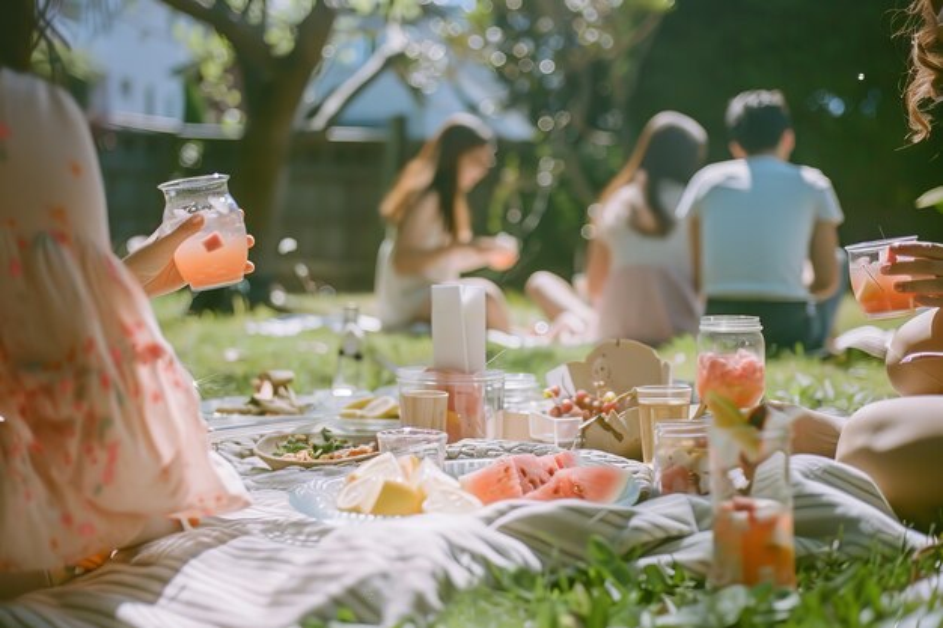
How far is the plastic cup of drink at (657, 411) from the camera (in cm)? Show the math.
Endpoints: (649, 385), (649, 463)
Actual size: about 19.6 cm
Apparent size = 463 - 385 = 78 px
Focal length: about 1170 px
Distance from the camera = focal length * actual size / apparent size = 1170 * 19.6 / 78 = 294.0 cm
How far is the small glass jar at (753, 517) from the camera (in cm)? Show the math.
Endpoints: (764, 431), (763, 584)
Actual size: about 25.8 cm
Apparent size = sqrt((764 - 763)^2 + (584 - 431)^2) = 153 px
Distance from the camera = focal length * actual size / apparent size = 1170 * 25.8 / 153 = 197.3 cm
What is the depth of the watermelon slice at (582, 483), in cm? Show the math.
Endpoints: (525, 495), (621, 495)
Actual size: about 20.7 cm
Apparent size = 621 - 525 = 96 px
Distance from the camera = focal length * actual size / apparent size = 1170 * 20.7 / 96 = 252.3 cm
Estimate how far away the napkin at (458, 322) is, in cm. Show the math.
Endpoints: (458, 282), (458, 372)
Actual size: about 24.3 cm
Apparent size = 372 - 282 = 90 px
Distance from the camera = focal length * actual size / apparent size = 1170 * 24.3 / 90 = 315.9 cm
